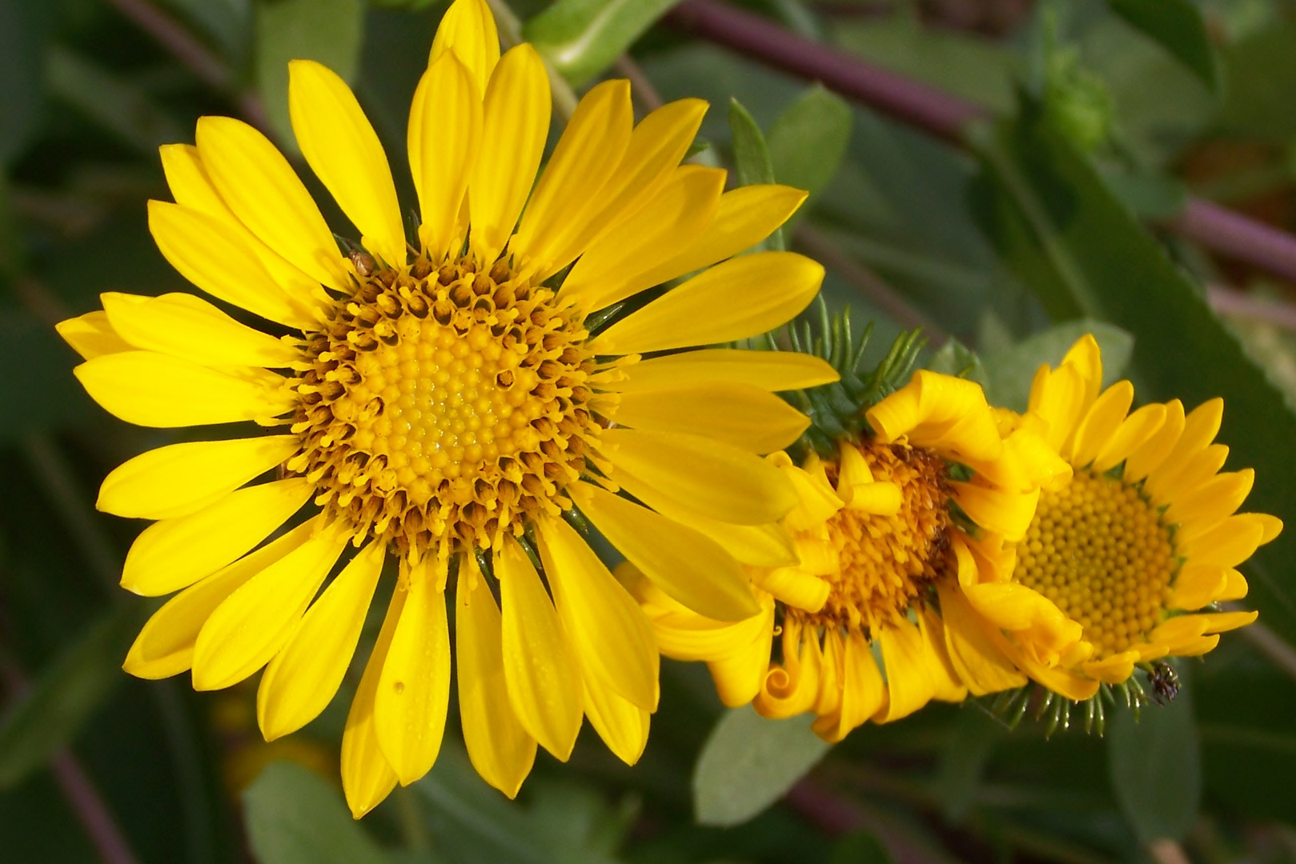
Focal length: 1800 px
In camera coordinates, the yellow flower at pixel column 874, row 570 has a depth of 10.0 cm.
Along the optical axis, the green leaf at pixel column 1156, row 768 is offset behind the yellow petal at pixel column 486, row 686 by 2.0 cm.
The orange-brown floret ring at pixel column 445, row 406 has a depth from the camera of 10.6 cm.
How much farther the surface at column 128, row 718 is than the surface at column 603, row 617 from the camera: 6.1 cm.
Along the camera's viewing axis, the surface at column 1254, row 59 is 16.1 cm out.
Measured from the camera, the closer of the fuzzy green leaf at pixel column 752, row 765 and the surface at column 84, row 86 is the fuzzy green leaf at pixel column 752, row 765.
